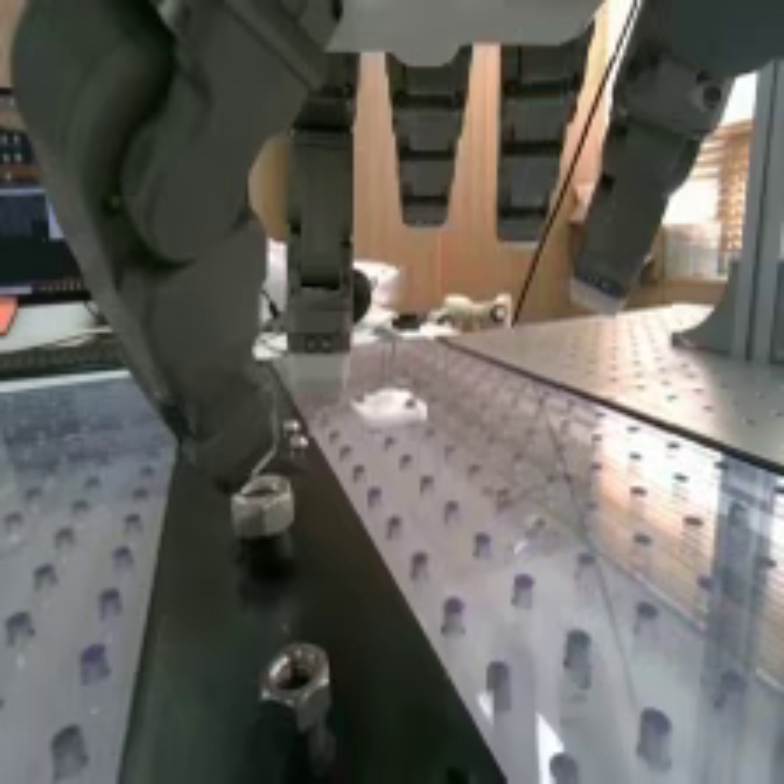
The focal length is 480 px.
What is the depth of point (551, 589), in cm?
14.7
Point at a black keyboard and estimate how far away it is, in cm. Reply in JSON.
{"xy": [106, 351], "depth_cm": 87.7}
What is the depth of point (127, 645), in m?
0.135
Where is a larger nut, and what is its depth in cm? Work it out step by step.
Pixel: (295, 680)
Edges: (274, 659), (326, 706)
Span in the image = sqrt((326 - 274)^2 + (706 - 659)^2) = 70 px
True span ≈ 1.3 cm
Depth = focal length * true span / span in the image = 480 * 1.3 / 70 = 8.9 cm
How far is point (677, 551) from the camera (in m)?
0.160
